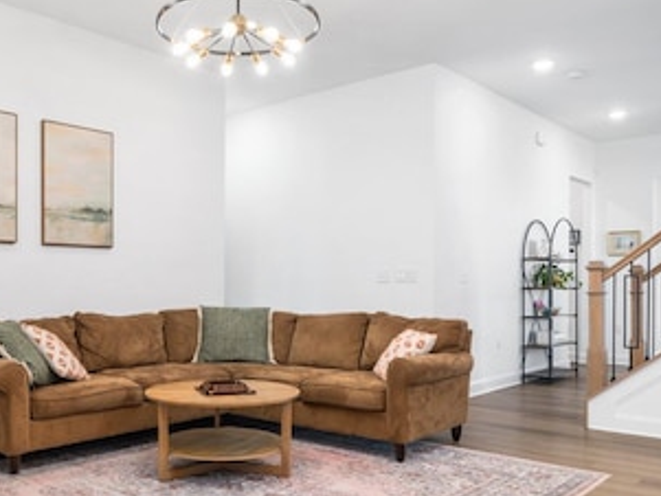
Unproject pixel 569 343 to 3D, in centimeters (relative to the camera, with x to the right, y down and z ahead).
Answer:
(272, 113, 813)

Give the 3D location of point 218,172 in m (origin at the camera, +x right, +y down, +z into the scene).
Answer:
(-1.06, -0.69, 6.14)

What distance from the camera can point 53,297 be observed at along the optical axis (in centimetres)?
474

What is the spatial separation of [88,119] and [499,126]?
4.14m

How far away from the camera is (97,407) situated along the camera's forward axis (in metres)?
3.85

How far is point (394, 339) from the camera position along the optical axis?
4711 millimetres

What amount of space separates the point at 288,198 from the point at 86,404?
3742 millimetres

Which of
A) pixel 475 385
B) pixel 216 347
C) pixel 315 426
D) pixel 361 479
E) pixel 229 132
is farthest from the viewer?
pixel 229 132

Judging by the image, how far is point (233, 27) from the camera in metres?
3.29

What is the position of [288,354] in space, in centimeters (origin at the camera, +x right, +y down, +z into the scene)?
(-34, 84, 518)

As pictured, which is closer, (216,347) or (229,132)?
(216,347)

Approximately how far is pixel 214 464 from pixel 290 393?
0.64 m

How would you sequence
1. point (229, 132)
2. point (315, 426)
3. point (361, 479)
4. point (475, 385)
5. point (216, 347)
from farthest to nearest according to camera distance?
point (229, 132)
point (475, 385)
point (216, 347)
point (315, 426)
point (361, 479)

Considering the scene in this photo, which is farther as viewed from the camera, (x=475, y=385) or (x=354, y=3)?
(x=475, y=385)

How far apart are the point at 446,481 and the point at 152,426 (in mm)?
1953

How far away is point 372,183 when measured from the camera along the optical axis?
642 centimetres

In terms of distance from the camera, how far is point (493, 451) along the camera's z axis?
435cm

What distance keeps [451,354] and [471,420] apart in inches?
43.6

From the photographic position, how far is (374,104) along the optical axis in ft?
21.3

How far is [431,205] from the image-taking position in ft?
19.7

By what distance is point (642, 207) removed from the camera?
9265 millimetres

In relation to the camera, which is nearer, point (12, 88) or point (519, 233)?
point (12, 88)

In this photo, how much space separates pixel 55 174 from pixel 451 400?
3223mm
